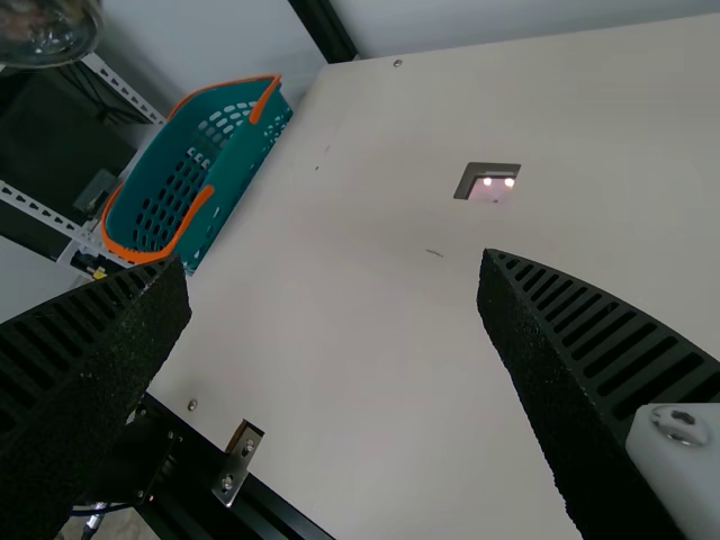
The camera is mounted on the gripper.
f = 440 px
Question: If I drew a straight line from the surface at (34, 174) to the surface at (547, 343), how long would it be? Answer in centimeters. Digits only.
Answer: 130.3

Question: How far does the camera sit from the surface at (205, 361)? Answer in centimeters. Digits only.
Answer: 56.7

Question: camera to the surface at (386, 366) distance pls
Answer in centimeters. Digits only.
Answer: 43.5

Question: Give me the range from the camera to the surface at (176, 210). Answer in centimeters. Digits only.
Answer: 87.3

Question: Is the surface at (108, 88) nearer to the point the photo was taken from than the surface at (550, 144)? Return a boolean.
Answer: False

